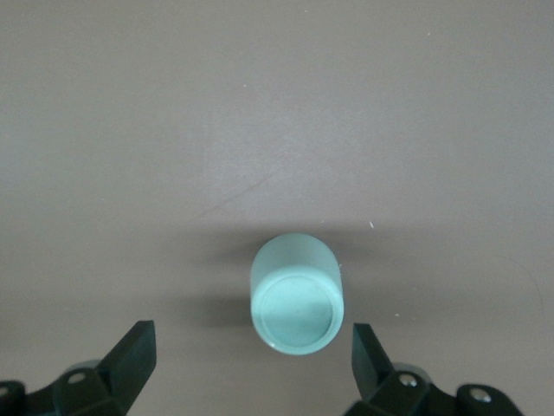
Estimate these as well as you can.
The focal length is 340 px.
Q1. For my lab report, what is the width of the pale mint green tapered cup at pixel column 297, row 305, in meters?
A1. Close to 0.055 meters.

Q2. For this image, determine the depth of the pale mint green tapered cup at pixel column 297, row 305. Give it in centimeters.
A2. I'd say 20.0 centimeters.

